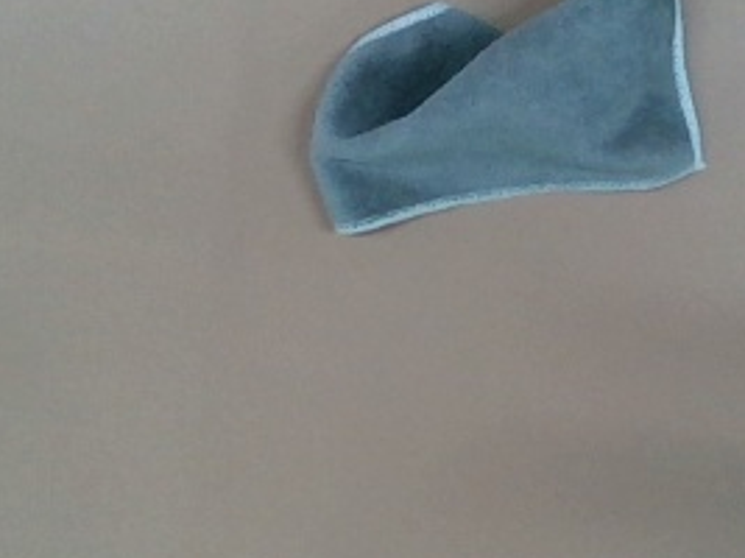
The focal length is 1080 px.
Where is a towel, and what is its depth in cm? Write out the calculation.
Position in the image: (445, 112)
Edges: (324, 92), (683, 37)
Span in the image = sqrt((683 - 324)^2 + (92 - 37)^2) = 363 px
Physical span ≈ 18.5 cm
Depth = focal length * physical span / span in the image = 1080 * 18.5 / 363 = 55.0 cm
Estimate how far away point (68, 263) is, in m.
0.588
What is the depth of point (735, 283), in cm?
59.8
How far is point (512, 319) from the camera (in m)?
0.600
